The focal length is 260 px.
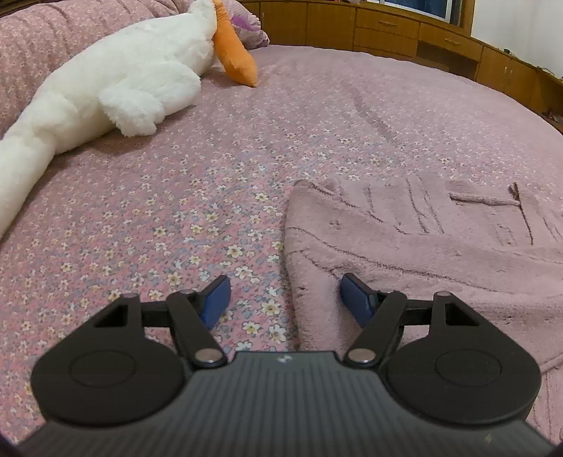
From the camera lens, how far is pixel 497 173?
0.956 ft

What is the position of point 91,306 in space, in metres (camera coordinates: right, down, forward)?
(-0.139, 0.064, 0.141)

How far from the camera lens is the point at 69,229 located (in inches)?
7.71

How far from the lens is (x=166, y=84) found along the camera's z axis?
336 millimetres

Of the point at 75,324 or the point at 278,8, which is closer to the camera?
the point at 75,324

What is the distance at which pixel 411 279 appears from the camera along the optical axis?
16.6 centimetres

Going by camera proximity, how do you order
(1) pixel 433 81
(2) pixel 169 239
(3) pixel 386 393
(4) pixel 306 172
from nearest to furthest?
(3) pixel 386 393 → (2) pixel 169 239 → (4) pixel 306 172 → (1) pixel 433 81

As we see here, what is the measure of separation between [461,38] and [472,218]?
94.60 inches

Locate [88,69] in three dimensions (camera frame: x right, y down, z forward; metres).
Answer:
(-0.298, -0.226, 0.262)

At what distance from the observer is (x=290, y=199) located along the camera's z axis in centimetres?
22.5

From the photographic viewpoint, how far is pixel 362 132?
1.138ft

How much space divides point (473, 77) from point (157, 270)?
8.913 ft

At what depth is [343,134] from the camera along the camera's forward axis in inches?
13.37

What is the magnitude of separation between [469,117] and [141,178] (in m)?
0.661

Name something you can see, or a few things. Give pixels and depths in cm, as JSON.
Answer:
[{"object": "white plush goose", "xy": [116, 88], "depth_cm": 28.6}, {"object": "small fuzzy mauve garment", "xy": [422, 242], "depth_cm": 19.2}, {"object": "floral pink bedspread", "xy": [175, 229], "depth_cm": 20.3}, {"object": "orange beak", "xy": [235, 59], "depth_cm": 48.9}]

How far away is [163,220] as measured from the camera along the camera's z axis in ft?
0.694

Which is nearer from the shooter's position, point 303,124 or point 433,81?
point 303,124

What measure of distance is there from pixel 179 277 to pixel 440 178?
28.9 centimetres
